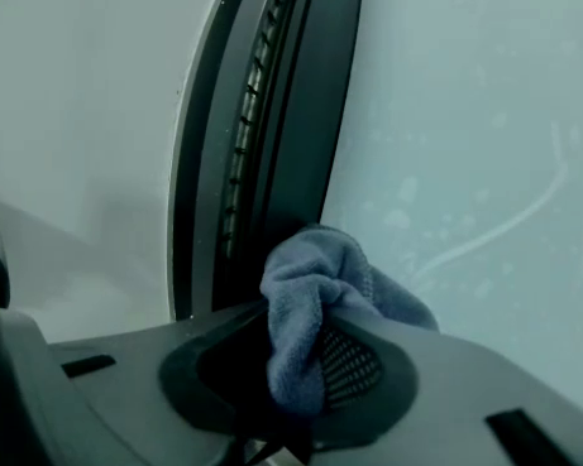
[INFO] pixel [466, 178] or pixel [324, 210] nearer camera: pixel [466, 178]
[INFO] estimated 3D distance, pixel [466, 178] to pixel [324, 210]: 102mm
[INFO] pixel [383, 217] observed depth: 121mm
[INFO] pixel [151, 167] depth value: 134mm
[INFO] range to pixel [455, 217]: 90mm
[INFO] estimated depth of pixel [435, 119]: 88mm
